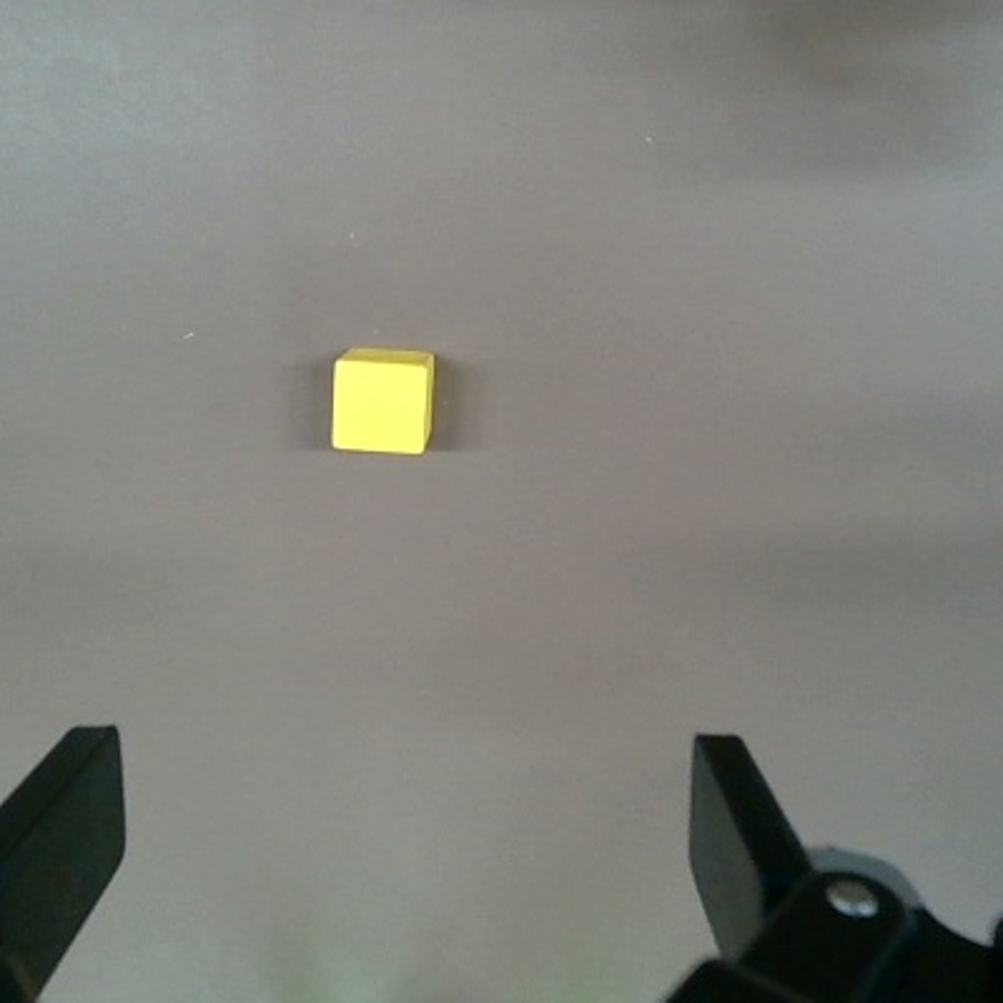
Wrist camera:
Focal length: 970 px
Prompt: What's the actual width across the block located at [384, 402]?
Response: Around 5.4 cm across.

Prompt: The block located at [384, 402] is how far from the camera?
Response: 51.5 cm, roughly.

